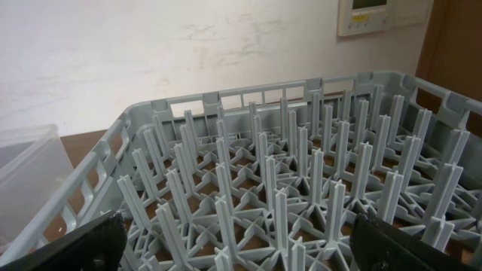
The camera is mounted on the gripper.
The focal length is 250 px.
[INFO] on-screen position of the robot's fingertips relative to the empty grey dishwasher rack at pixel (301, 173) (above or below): Below.
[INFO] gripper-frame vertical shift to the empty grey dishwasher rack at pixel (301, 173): Down 12.5 cm.
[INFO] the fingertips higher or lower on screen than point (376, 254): Higher.
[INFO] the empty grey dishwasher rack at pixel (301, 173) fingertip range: 27.3 cm.
